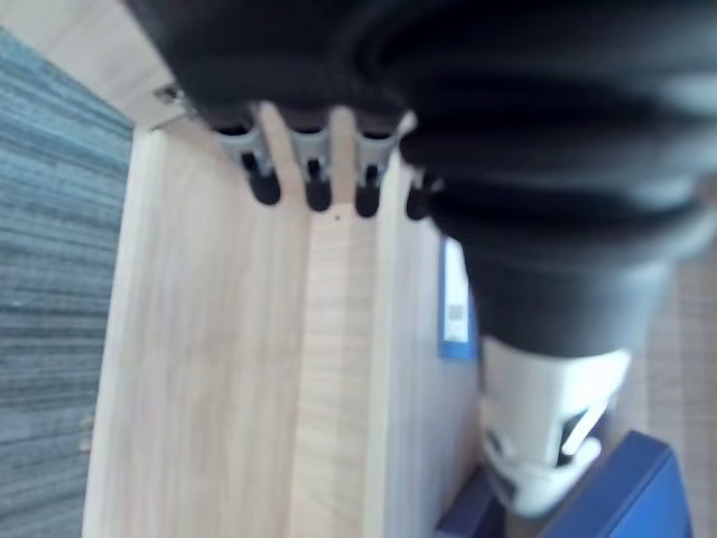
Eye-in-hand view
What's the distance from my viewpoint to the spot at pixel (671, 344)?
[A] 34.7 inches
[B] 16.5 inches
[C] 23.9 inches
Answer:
[B] 16.5 inches
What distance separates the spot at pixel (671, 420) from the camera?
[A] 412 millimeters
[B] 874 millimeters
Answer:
[A] 412 millimeters
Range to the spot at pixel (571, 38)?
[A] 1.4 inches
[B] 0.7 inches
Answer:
[A] 1.4 inches
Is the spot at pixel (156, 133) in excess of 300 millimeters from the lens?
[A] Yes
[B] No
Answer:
[A] Yes
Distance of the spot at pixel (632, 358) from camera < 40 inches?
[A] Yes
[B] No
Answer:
[A] Yes
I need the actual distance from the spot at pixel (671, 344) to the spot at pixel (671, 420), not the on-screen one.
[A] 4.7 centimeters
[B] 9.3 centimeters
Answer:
[B] 9.3 centimeters
